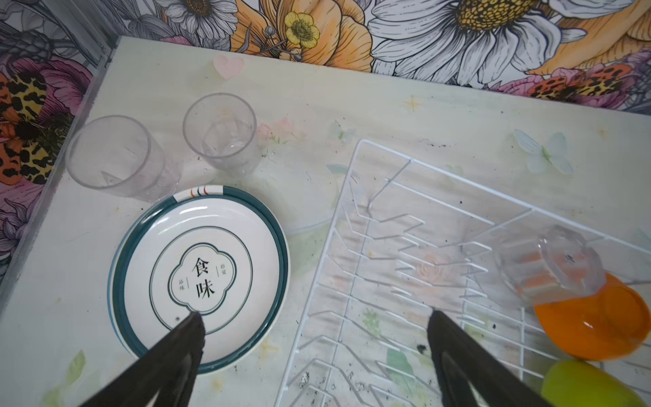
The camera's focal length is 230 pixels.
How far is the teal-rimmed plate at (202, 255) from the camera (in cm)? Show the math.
True size ≈ 19.8 cm
Edge pixels: (115, 254), (283, 298)
Size in the image = √((283 - 115)² + (298 - 254)²) = 174 px
Distance from the camera = focal length × true size / size in the image = 230 × 19.8 / 174 = 26.2 cm
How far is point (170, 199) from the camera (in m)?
0.288
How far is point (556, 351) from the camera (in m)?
0.314
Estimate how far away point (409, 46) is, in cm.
39.6
